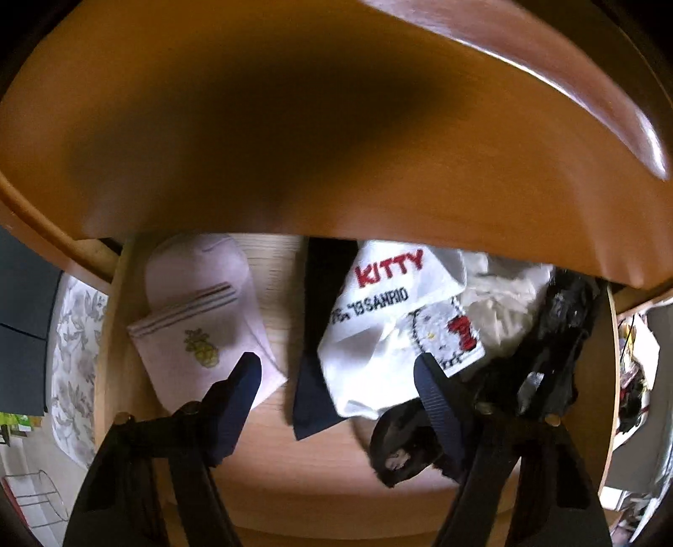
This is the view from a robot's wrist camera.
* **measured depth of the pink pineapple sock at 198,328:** 13.3 centimeters
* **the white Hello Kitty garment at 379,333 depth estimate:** 13.0 centimeters
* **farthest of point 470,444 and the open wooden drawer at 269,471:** the open wooden drawer at 269,471
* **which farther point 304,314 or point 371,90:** point 304,314
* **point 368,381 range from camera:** 13.3 centimeters
